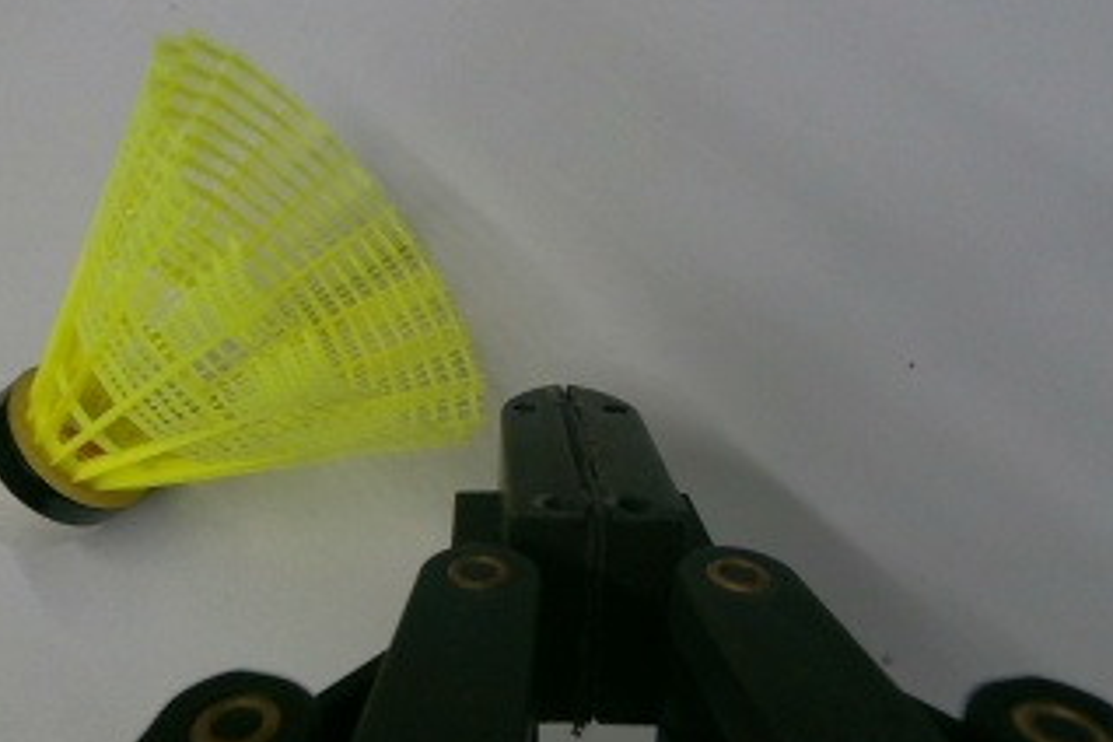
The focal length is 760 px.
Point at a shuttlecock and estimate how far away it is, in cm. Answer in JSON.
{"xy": [159, 383], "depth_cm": 9.5}
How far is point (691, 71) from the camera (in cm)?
14.2
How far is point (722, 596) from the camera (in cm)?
6.6
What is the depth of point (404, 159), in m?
0.15
